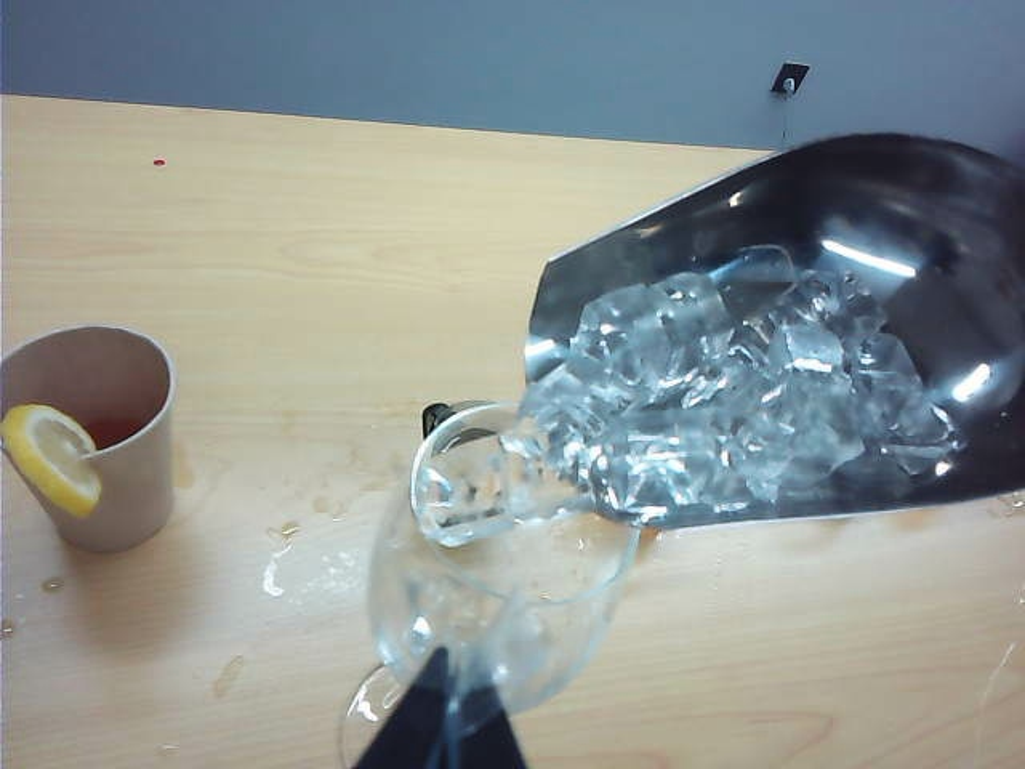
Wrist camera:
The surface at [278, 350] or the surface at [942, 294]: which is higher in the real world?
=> The surface at [942, 294]
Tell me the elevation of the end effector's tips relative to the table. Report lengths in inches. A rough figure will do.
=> 11 in
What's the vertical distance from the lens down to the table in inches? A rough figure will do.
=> 14 in
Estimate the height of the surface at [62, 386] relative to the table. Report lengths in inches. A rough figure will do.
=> 3 in
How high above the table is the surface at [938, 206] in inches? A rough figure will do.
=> 11 in
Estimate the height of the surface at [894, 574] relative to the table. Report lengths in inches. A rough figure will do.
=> 0 in
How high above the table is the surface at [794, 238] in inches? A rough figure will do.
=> 10 in
